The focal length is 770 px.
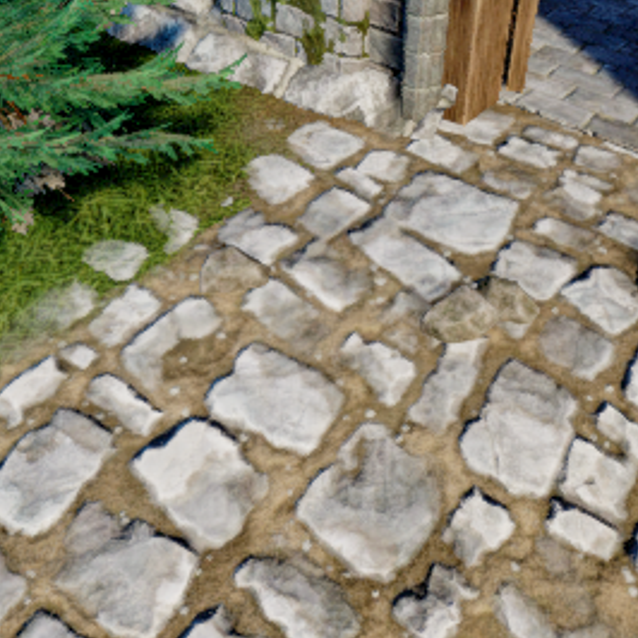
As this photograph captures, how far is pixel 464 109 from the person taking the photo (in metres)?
3.57

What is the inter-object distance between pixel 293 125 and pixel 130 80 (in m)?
1.23

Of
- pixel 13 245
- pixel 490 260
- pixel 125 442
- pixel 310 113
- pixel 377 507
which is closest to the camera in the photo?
pixel 377 507

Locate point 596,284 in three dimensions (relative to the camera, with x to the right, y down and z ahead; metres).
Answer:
(1.04, -0.14, 2.86)

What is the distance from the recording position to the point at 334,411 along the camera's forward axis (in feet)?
8.78

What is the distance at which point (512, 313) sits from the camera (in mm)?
2764

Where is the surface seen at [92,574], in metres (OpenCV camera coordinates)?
(-0.63, 0.68, 2.42)

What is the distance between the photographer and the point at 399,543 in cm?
242

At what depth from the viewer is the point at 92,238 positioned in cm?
322

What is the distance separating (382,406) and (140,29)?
286 cm

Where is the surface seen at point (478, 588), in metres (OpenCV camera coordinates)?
(0.45, 0.71, 2.32)

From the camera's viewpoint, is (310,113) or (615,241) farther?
(310,113)

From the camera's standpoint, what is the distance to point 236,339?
2.88m

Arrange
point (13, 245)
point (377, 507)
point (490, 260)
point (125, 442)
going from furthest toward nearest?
point (13, 245) > point (490, 260) > point (125, 442) > point (377, 507)

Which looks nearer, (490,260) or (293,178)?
(490,260)

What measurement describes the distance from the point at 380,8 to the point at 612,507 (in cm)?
233

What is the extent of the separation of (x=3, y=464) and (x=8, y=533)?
0.77ft

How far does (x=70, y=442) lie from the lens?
8.80 feet

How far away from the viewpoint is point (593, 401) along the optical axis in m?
2.59

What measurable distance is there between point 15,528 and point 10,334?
0.75 metres

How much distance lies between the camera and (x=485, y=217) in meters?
3.14

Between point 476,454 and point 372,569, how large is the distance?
46 cm

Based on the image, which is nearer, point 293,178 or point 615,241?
point 615,241
